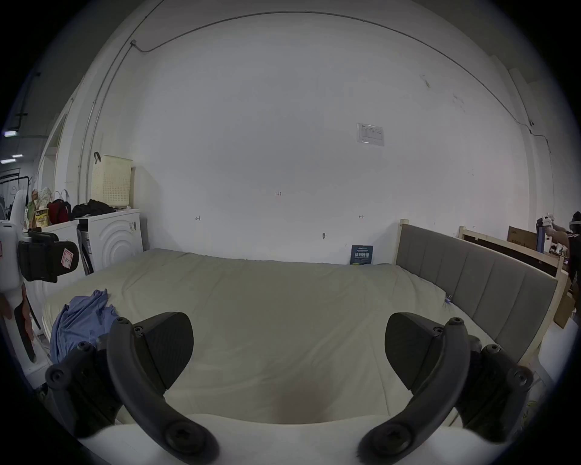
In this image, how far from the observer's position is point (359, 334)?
478mm

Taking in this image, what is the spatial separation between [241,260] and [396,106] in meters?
1.75

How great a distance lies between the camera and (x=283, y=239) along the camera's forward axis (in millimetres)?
1233

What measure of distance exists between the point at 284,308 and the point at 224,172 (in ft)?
3.38

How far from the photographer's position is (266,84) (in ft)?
3.40

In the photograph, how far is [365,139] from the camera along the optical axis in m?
1.09

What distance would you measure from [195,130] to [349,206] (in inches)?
54.33

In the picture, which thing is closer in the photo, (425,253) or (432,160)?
(425,253)

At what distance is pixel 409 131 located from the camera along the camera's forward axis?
103.5 cm

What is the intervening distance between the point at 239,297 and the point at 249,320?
0.528 feet

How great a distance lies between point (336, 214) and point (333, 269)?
0.40m

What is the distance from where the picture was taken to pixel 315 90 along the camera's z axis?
3.394 ft

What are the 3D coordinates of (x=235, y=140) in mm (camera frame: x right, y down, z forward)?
(-413, -694, 1126)

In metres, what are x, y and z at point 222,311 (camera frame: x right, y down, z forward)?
(-0.256, 0.296, 0.568)

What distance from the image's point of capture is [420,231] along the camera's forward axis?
2.853 ft

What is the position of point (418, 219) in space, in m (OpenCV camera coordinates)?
(1.038, -0.107, 1.154)

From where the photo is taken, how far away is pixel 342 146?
1.11 metres

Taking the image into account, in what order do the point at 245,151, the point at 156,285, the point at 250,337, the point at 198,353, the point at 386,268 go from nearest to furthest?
the point at 198,353
the point at 250,337
the point at 156,285
the point at 386,268
the point at 245,151

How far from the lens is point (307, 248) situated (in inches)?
48.71

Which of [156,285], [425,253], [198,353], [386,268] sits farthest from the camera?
[386,268]

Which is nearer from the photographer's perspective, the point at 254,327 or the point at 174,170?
the point at 254,327

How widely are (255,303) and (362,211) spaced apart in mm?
956

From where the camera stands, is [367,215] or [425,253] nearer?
[425,253]
